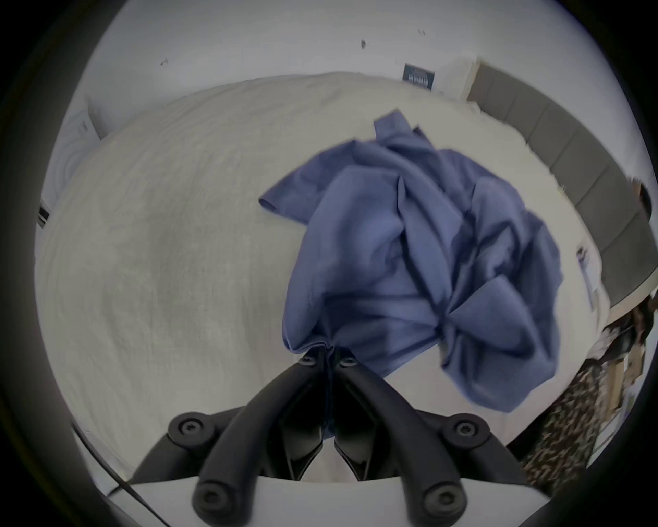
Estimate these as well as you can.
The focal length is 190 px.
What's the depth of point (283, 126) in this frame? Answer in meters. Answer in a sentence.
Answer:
Along the camera's viewing axis, point (283, 126) is 0.238 m out.
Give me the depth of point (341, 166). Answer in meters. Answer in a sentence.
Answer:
Relative to the camera, point (341, 166) sits at a depth of 0.178 m.
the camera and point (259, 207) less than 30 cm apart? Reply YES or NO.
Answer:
YES
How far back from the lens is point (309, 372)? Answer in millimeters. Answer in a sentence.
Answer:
In this image, the depth of point (309, 372) is roughly 79 mm.
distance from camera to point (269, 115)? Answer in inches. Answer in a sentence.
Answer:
Point (269, 115) sits 10.2 in from the camera.
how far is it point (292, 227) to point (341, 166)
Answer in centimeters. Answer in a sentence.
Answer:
The 3D distance between point (292, 227) and point (341, 166) comes to 8.2 cm.
